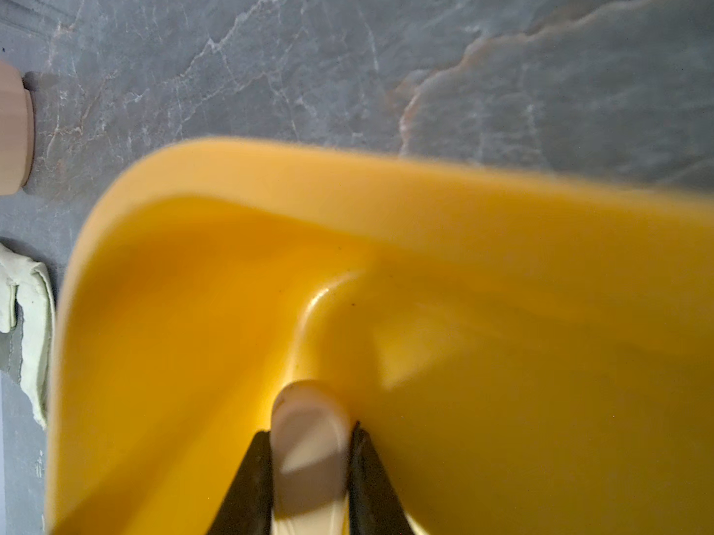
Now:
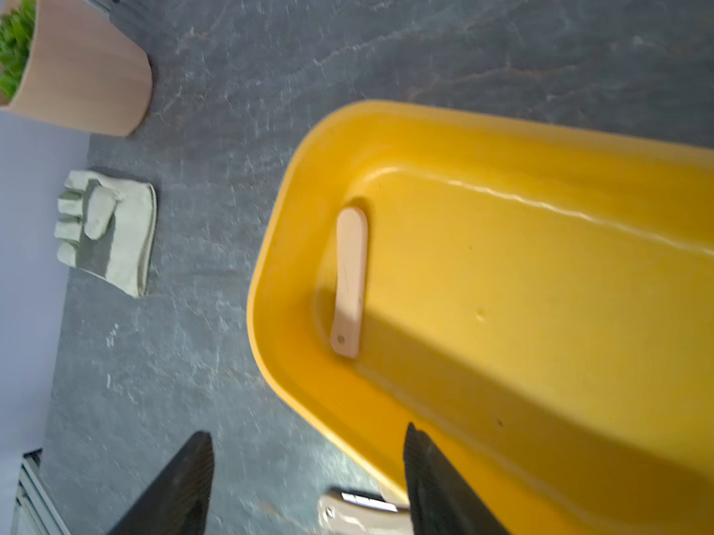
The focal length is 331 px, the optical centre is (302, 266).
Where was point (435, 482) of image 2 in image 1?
on the gripper
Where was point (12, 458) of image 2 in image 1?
out of view
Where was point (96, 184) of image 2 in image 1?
out of view
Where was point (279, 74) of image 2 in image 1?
[161, 77]
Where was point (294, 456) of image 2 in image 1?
out of view
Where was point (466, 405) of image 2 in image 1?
out of view
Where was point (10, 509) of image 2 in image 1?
out of view
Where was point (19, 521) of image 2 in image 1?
out of view
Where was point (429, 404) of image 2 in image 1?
out of view
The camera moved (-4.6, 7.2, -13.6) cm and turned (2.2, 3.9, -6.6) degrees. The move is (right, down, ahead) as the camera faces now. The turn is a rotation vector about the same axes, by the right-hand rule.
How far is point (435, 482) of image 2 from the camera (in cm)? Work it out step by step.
In image 1: it moves with the camera, so can't triangulate
Estimated depth ~ 7.9 cm
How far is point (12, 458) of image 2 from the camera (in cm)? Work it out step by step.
In image 1: out of view, so can't triangulate
Estimated depth ~ 54.7 cm
